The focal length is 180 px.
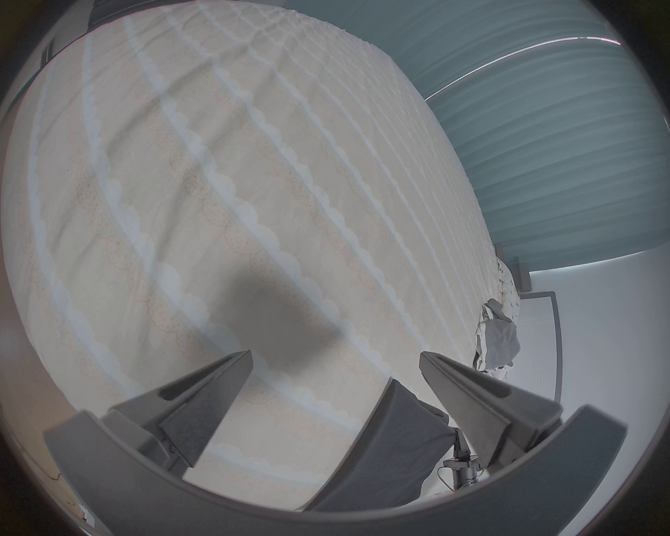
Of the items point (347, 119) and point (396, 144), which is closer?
point (347, 119)

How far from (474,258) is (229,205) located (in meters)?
0.73

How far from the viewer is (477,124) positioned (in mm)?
823

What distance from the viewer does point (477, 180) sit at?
1.08 m

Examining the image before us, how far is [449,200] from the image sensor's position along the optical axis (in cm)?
46.0

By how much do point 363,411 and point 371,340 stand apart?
0.09 metres

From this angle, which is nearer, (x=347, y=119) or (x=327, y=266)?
(x=327, y=266)

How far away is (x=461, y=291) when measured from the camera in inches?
15.97

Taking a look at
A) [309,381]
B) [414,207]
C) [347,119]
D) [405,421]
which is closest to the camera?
[309,381]

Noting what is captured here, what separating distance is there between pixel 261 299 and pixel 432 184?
1.491 ft

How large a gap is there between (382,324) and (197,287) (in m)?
0.19

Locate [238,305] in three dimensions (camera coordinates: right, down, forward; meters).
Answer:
(-0.070, 0.027, 0.122)

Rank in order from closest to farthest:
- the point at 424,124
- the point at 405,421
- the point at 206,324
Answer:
the point at 206,324 → the point at 405,421 → the point at 424,124

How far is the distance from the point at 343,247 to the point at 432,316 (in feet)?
0.72

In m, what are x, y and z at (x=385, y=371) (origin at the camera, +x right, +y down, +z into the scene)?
(0.063, 0.128, 0.203)

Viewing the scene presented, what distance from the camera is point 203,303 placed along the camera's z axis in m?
0.11

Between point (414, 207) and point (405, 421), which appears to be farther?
point (414, 207)

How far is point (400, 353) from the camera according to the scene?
0.737 ft

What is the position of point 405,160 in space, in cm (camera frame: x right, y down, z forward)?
(14.4, -21.9, 32.1)

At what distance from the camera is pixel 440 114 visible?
924 millimetres

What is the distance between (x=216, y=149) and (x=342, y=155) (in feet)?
0.49

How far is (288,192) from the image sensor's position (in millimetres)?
159

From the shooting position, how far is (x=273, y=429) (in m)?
0.12
